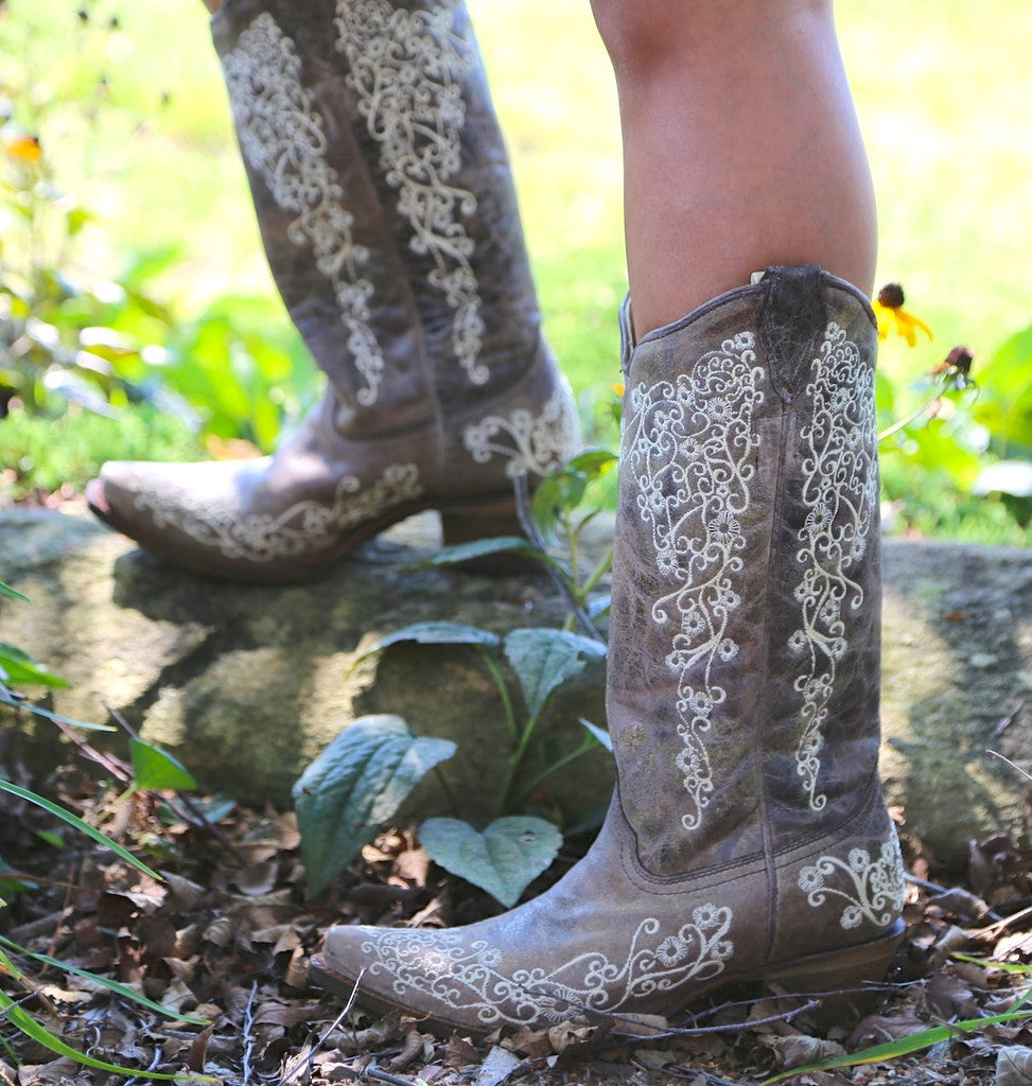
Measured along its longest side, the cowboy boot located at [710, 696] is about 38 cm.
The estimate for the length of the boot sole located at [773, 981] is 29 cm.
